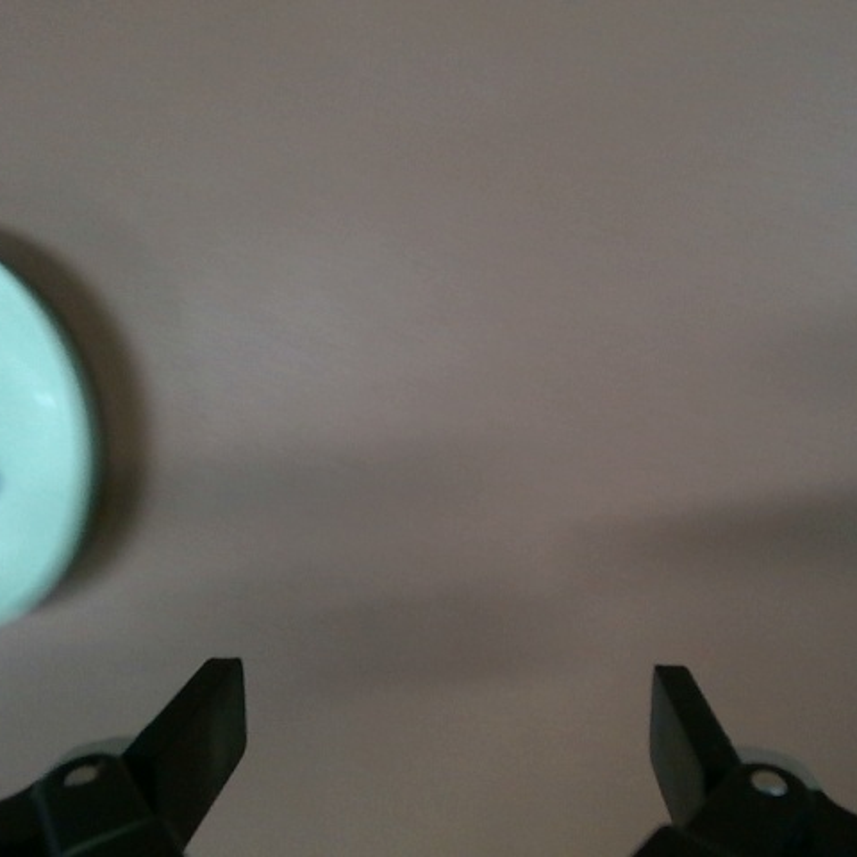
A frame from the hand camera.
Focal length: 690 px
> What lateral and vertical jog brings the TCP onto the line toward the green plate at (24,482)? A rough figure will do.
Left: 219 millimeters, up: 24 millimeters
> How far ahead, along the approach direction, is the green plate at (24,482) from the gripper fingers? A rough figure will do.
173 millimeters
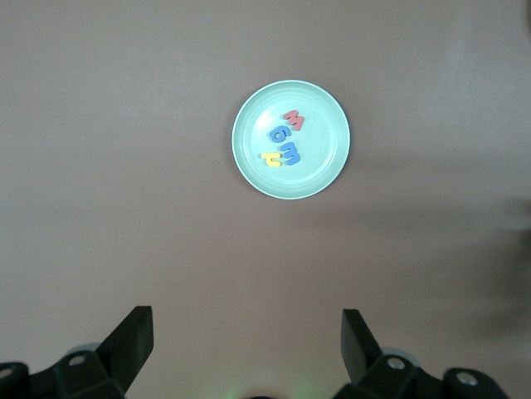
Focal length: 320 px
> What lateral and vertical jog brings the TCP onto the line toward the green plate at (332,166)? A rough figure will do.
Right: 121 millimeters, up: 90 millimeters
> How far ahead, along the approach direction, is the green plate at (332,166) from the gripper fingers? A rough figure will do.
406 millimeters
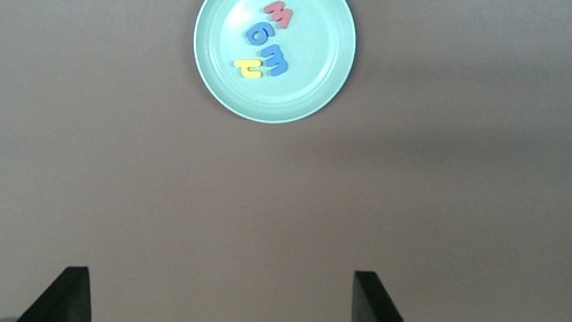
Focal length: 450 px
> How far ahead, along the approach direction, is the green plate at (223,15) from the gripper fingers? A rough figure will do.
414 millimeters
